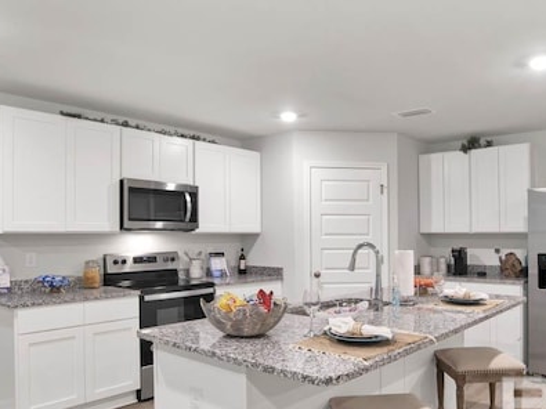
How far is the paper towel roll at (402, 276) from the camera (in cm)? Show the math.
Edge pixels: (404, 249), (403, 297)
Actual span ≈ 28.1 cm
Span in pixels = √((404 − 403)² + (297 − 249)²) = 48 px
Focal length ≈ 480 px
Distance = focal length × actual span ÷ span in pixels = 480 × 28.1 ÷ 48 = 281.0 cm
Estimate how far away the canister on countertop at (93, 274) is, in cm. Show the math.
Edge pixels: (91, 259), (91, 288)
Actual span ≈ 22.9 cm
Span in pixels = 288 − 259 = 29 px
Distance = focal length × actual span ÷ span in pixels = 480 × 22.9 ÷ 29 = 379.0 cm
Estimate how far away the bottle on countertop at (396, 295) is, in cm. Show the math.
Edge pixels: (395, 276), (395, 312)
Actual span ≈ 19.8 cm
Span in pixels = 312 − 276 = 36 px
Distance = focal length × actual span ÷ span in pixels = 480 × 19.8 ÷ 36 = 264.0 cm
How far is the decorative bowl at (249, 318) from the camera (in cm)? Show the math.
Edge pixels: (202, 308), (286, 308)
Actual span ≈ 34.4 cm
Span in pixels = 286 − 202 = 84 px
Distance = focal length × actual span ÷ span in pixels = 480 × 34.4 ÷ 84 = 196.6 cm
